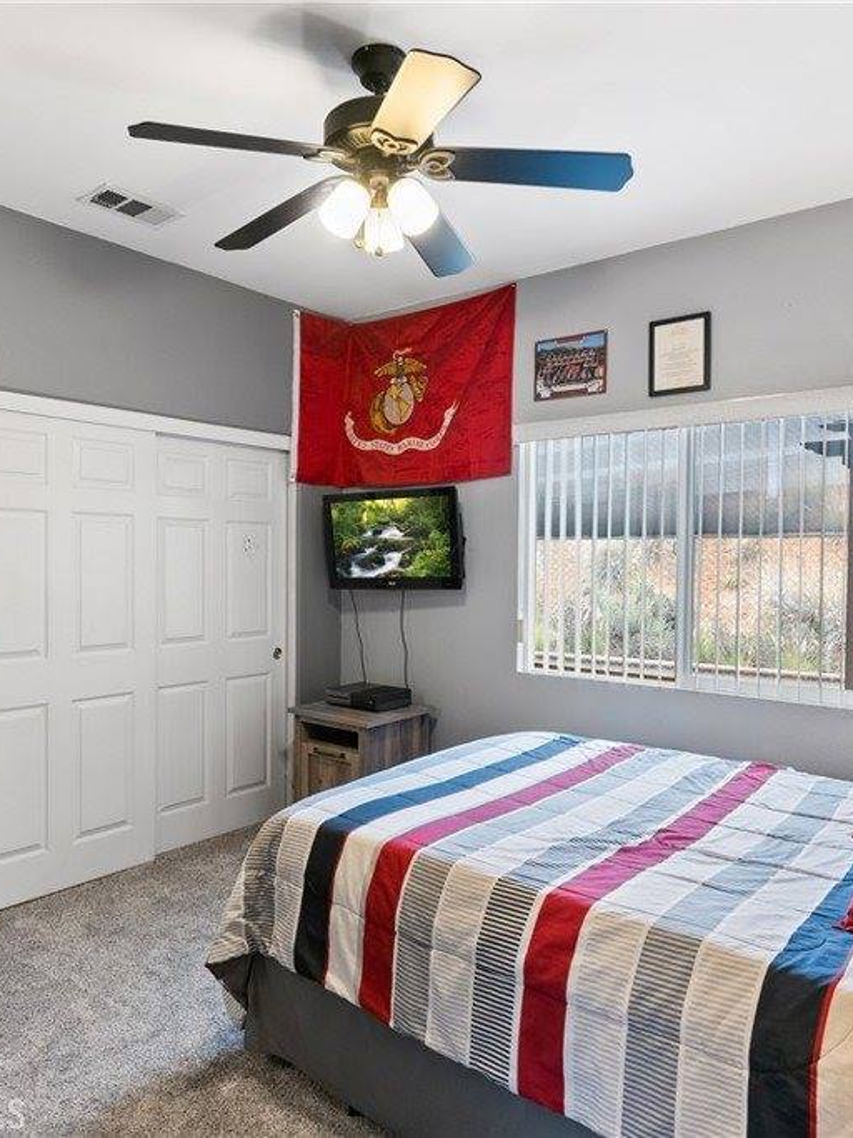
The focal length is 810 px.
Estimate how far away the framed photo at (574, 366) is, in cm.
372.7
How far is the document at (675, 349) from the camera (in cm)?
340.0
